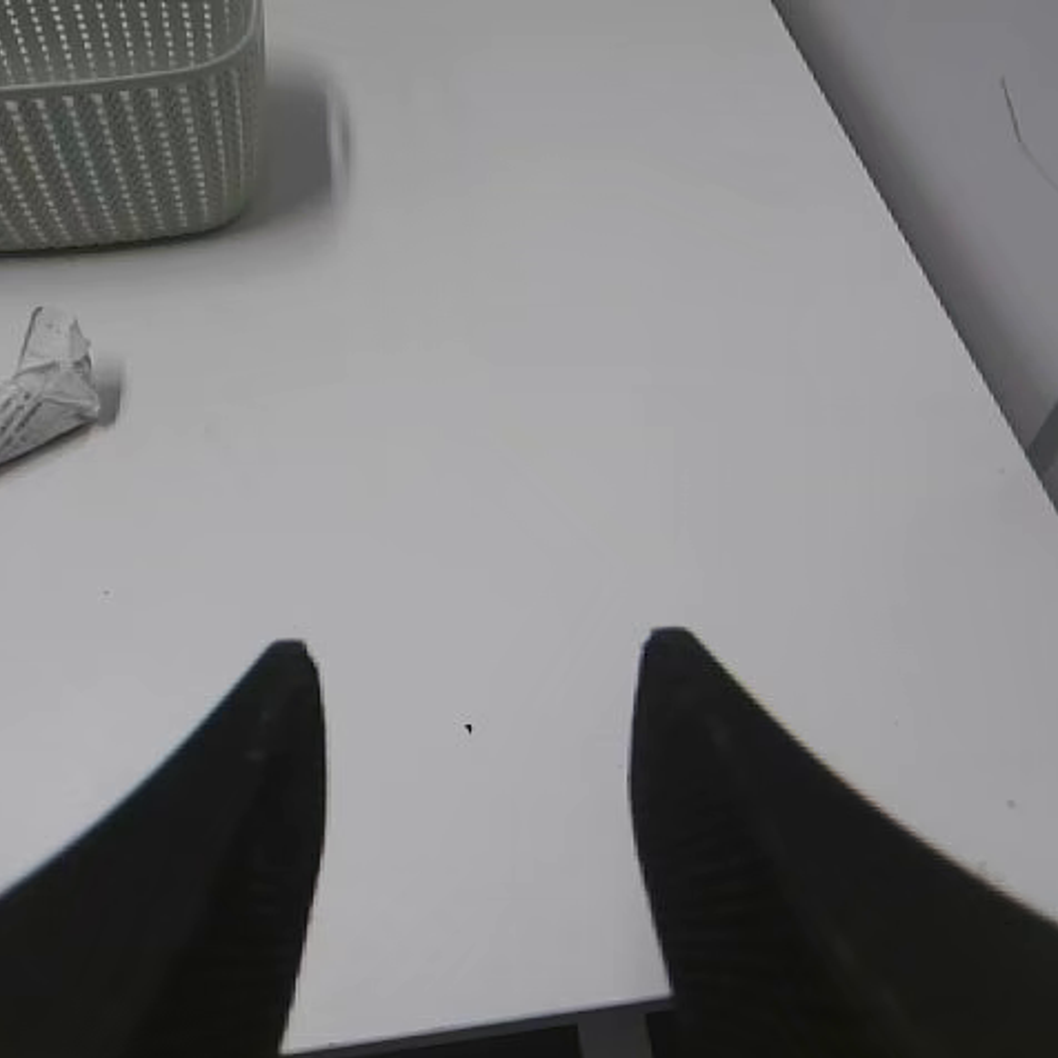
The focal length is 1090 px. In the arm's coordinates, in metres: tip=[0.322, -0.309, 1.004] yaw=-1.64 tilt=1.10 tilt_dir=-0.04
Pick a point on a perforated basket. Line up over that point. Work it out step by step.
Perforated basket: pixel (32, 114)
Going straight down, the gripper lands: below the image
Error right in the image: about -0.176 m
Error up in the image: about 0.333 m
Image right, in the arm's axes = (cos(yaw), sin(yaw)) = (cos(-1.64), sin(-1.64)) = (-0.069, -0.998)
Image up, in the arm's axes = (-sin(yaw), cos(yaw)) = (0.998, -0.069)
Move = error right * image right + error up * image up = -0.176 * (-0.069, -0.998) + 0.333 * (0.998, -0.069) = (0.344, 0.153) m
Target = tip + move = (0.322, -0.309) + (0.344, 0.153) = (0.666, -0.156) m
Distance to move = sqrt(0.344^2 + 0.153^2) = 0.376 m
Already lined up (within 0.02 m)? 0.376 >= 0.02, so no
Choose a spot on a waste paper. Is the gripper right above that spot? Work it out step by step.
Waste paper: pixel (1, 410)
Going straight down, the gripper lands: below the image
Error right in the image: about -0.186 m
Error up in the image: about 0.231 m
Image right, in the arm's axes = (cos(yaw), sin(yaw)) = (cos(-1.64), sin(-1.64)) = (-0.069, -0.998)
Image up, in the arm's axes = (-sin(yaw), cos(yaw)) = (0.998, -0.069)
Move = error right * image right + error up * image up = -0.186 * (-0.069, -0.998) + 0.231 * (0.998, -0.069) = (0.243, 0.170) m
Target = tip + move = (0.322, -0.309) + (0.243, 0.170) = (0.565, -0.139) m
Distance to move = sqrt(0.243^2 + 0.170^2) = 0.297 m
Lined up (within 0.02 m)? 0.297 >= 0.02, so no
